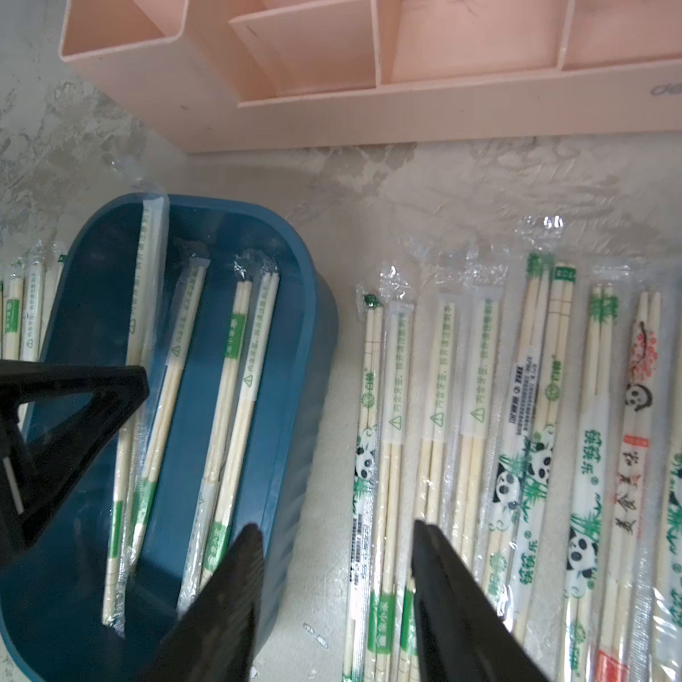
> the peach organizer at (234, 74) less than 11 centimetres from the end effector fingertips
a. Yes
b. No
b
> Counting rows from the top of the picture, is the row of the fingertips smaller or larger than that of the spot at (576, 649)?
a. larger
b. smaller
b
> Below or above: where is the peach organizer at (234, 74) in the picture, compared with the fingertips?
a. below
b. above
b
